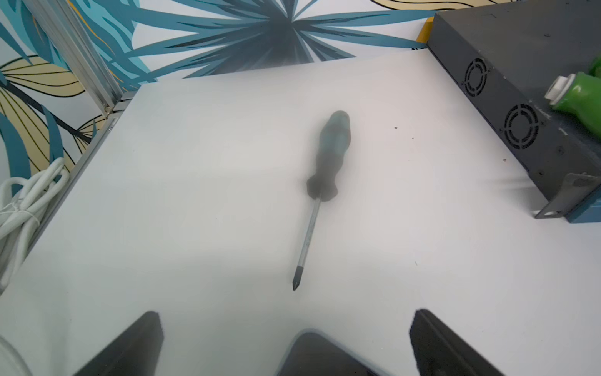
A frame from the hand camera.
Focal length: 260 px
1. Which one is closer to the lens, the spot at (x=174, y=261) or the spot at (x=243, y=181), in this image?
The spot at (x=174, y=261)
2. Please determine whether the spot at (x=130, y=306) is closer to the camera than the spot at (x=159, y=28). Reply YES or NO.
YES
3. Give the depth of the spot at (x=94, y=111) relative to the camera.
0.374 metres
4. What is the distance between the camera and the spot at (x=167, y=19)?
0.346 metres
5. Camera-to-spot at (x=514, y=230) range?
0.203 metres
